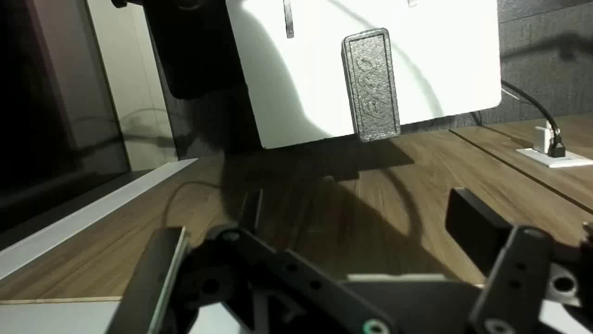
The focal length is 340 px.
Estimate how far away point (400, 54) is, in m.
0.404
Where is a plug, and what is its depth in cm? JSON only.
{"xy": [558, 150], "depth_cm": 69.8}
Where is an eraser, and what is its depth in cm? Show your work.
Position in the image: (371, 86)
Opposite edges: (362, 31), (380, 139)
Size in pixels = √((380 - 362)² + (139 - 31)²) = 109 px
Physical size ≈ 13.1 cm
Distance from the camera = focal length × physical size / size in pixels = 340 × 13.1 / 109 = 40.9 cm
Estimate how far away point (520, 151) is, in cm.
77.2
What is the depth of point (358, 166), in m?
0.867
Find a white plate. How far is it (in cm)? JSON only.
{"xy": [297, 87], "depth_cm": 43.5}
